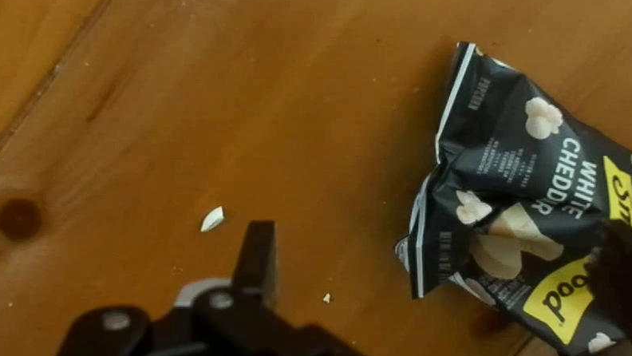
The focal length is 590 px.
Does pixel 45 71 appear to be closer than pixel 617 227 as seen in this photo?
No

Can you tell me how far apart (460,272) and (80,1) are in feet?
0.688

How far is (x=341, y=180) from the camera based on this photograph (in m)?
0.273

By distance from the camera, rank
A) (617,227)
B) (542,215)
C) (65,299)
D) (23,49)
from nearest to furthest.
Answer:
1. (617,227)
2. (23,49)
3. (65,299)
4. (542,215)

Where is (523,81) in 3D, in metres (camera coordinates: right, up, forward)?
(0.095, 0.044, 0.264)

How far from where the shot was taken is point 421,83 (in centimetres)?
26.6

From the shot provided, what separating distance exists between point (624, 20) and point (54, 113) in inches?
10.57

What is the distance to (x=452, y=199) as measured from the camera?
0.862ft

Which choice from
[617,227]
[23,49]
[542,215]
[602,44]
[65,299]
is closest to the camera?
[617,227]

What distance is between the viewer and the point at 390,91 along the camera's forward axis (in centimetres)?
26.2

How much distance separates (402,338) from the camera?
0.328 meters

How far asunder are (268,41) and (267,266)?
126 mm

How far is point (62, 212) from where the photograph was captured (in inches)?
9.23

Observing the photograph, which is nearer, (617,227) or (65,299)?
(617,227)

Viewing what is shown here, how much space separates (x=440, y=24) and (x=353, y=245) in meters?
0.113

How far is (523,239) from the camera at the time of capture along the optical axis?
0.906 ft

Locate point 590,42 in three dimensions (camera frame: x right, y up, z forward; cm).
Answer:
(13.7, 6.8, 28.9)

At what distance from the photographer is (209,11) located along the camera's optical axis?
22.1 cm

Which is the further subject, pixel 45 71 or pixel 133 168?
pixel 133 168

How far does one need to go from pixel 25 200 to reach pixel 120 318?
0.143 metres

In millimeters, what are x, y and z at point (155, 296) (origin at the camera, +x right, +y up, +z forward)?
(-72, -53, 265)

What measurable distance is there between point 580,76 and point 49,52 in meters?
0.246

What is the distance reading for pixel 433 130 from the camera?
0.278m
